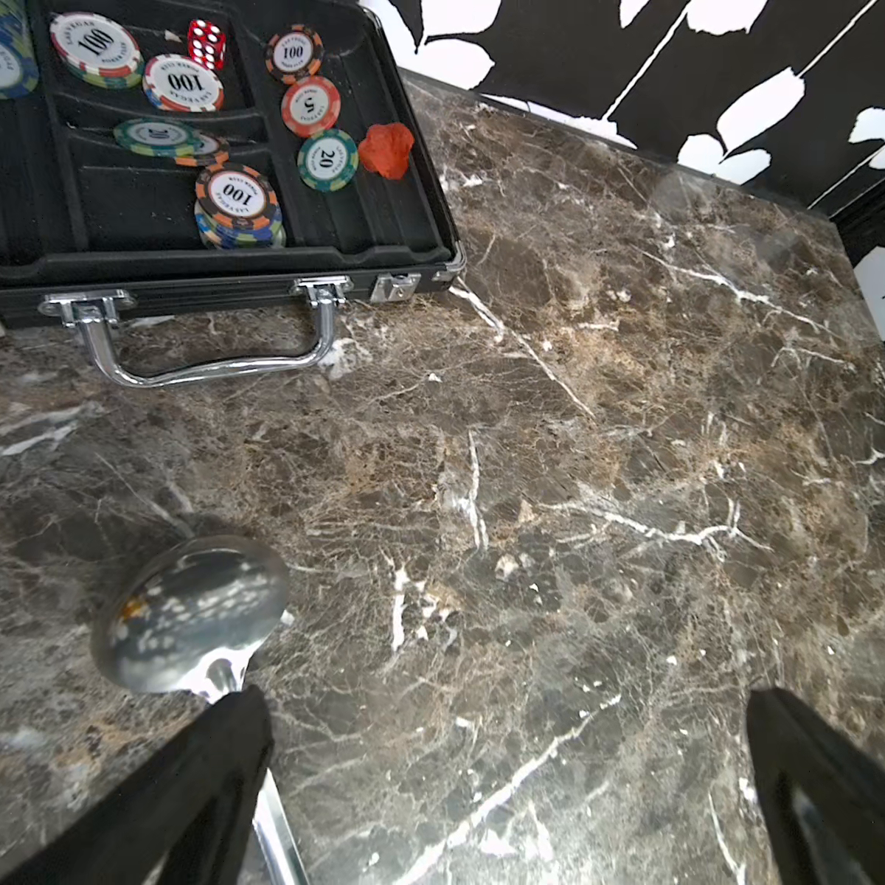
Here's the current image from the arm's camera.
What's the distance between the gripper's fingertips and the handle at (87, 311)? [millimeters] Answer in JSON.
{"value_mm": 244}

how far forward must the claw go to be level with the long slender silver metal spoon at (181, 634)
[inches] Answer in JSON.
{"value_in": 3.0}

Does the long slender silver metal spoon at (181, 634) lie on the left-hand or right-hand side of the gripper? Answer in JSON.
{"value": "left"}

